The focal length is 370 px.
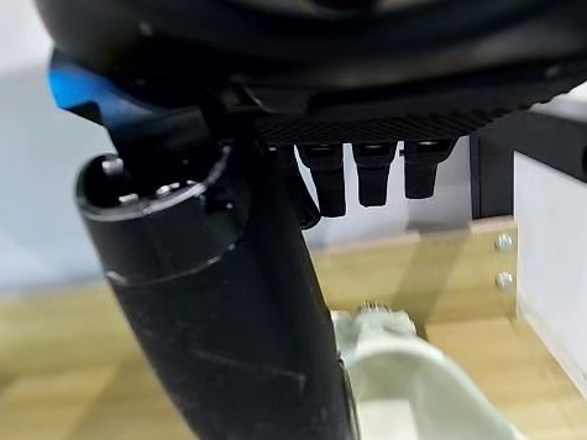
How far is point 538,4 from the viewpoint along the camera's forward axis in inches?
1.62

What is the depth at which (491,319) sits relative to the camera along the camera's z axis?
0.297 metres

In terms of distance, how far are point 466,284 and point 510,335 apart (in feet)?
0.168

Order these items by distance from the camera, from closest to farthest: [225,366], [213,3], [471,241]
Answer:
[213,3] → [225,366] → [471,241]

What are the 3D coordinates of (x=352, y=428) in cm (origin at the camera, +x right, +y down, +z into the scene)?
(1.4, 5.0, 8.6)

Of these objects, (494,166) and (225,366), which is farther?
(494,166)

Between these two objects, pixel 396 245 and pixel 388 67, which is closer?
pixel 388 67

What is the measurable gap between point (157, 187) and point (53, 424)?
0.355 m

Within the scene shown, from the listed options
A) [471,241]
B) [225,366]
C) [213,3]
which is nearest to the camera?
[213,3]

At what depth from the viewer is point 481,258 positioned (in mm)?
283

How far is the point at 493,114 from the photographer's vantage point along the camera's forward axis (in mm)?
61

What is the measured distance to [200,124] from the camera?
0.195ft

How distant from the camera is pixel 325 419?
7.7cm

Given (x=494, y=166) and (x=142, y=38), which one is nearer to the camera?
(x=142, y=38)

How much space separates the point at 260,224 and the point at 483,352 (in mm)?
275

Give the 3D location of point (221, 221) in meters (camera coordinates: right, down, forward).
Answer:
(-0.011, 0.000, 0.058)

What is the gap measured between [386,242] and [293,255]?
22.7 centimetres

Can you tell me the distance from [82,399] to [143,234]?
0.350m

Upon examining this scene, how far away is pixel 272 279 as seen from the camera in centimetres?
6.6

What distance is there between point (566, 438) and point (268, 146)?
0.254 meters

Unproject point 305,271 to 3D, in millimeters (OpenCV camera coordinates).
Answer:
(3, 10, 73)

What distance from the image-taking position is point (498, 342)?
0.274 metres

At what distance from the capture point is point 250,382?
0.070 m
